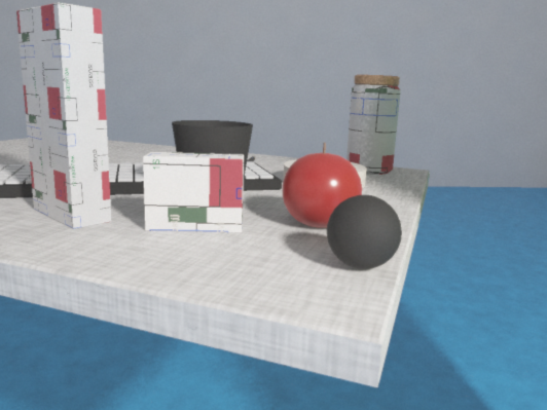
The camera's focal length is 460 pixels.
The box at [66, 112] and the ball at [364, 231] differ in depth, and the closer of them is the ball.
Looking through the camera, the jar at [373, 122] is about 0.691 m away.
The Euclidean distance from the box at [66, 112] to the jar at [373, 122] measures 0.452 m.
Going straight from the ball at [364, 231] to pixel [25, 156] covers 0.657 m.
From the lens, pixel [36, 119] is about 0.421 m away.
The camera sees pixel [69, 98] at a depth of 0.379 m.
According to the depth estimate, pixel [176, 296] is 0.286 m from the camera.
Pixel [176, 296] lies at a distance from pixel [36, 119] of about 0.246 m.
